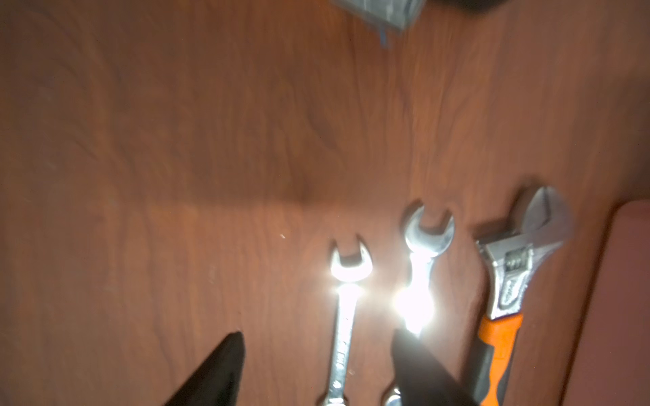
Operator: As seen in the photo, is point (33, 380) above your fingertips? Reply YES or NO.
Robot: NO
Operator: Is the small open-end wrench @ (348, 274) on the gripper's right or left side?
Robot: right
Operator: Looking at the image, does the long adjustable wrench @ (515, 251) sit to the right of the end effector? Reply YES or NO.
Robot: YES
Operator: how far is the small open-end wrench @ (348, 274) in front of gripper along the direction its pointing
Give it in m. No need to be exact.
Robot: 0.06
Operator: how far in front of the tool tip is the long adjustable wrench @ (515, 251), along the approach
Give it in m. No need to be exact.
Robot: 0.06
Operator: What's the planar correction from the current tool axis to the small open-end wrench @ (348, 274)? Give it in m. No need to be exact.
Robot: 0.02 right / 0.03 down
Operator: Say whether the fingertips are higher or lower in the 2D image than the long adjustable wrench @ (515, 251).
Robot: lower
